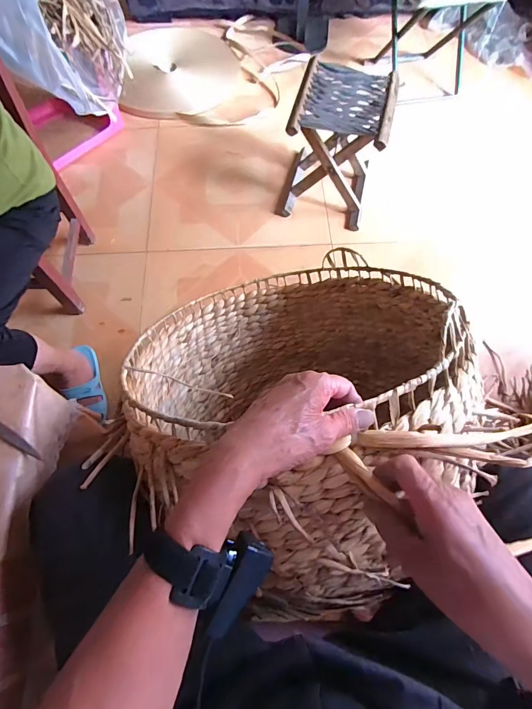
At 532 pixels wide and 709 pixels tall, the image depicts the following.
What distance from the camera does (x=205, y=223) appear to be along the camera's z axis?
118.6 centimetres

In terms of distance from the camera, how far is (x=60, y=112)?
1284 millimetres

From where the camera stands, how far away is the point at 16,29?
0.85 m

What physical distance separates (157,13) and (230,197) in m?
1.05

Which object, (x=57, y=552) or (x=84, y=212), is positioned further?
(x=84, y=212)

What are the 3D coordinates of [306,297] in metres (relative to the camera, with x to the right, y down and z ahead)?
(0.087, -0.124, 0.779)

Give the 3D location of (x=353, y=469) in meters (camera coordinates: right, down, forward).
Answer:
(0.081, 0.106, 0.332)

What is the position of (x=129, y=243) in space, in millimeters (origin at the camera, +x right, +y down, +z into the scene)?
(-436, -355, 1152)

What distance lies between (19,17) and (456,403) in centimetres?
124.0

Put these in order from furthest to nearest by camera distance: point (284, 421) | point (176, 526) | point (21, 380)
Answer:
point (21, 380)
point (284, 421)
point (176, 526)

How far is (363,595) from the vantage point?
44.3 cm

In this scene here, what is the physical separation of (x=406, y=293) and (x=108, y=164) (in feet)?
3.66

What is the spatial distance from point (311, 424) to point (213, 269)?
2.948 ft

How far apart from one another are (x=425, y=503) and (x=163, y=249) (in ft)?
3.50

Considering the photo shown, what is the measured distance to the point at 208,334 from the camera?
763mm

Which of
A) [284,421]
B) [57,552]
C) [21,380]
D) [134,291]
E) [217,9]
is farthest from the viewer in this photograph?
[217,9]

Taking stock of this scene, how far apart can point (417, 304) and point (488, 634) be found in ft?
1.57

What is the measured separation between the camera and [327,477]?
35.8 cm

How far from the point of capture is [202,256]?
44.42 inches

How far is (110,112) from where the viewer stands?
1.16 m

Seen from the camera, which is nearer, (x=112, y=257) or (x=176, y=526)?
(x=176, y=526)

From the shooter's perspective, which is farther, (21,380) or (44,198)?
(44,198)

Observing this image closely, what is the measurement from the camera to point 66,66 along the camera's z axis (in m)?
0.94
